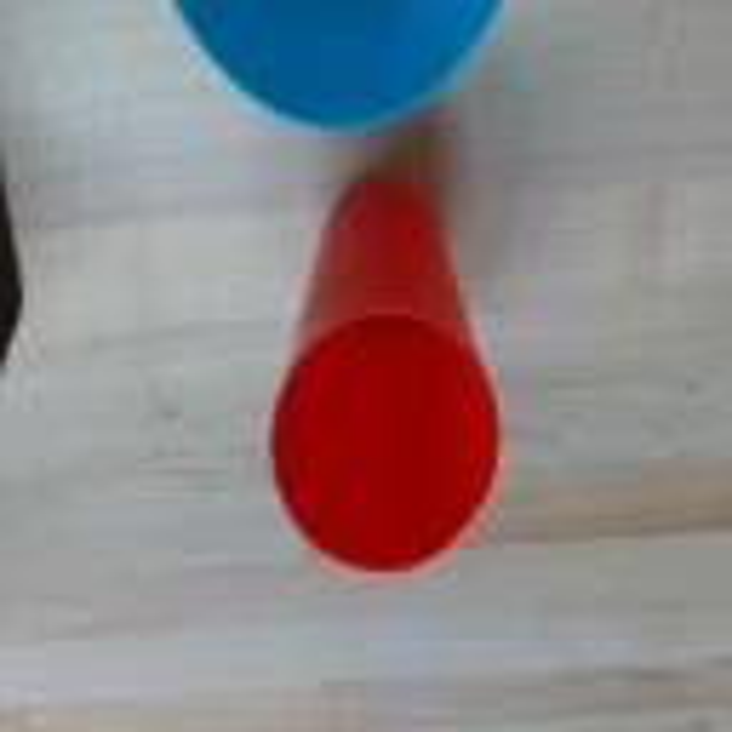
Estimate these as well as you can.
Distance of the blue bowl seen at (340, 54) from the lens, in mm?
=> 227 mm
At what distance from the camera does the red cup seen at (386, 414) appear, in mm?
=> 268 mm
Which has the larger distance to the camera, the surface at (140, 477) or the surface at (294, 403)?
=> the surface at (140, 477)
